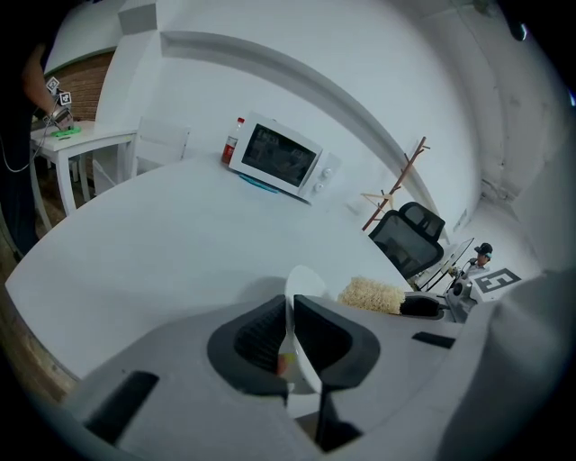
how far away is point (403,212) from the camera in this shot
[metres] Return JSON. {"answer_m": 0.818}
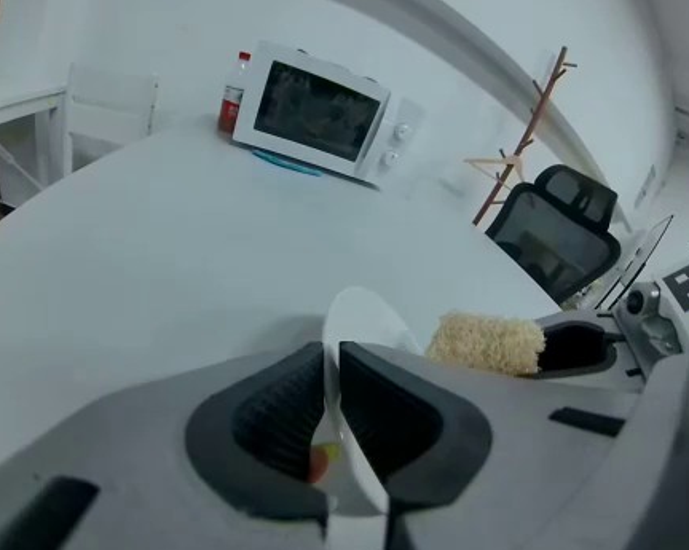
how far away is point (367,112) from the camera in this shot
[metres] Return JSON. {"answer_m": 0.479}
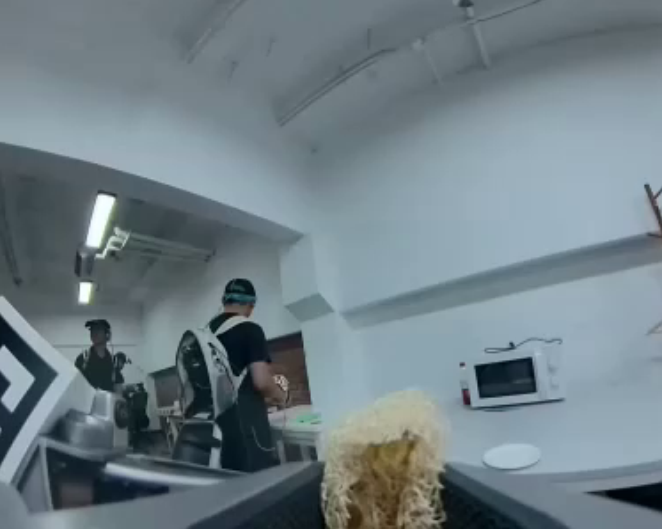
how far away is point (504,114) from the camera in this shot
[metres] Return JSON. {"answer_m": 1.577}
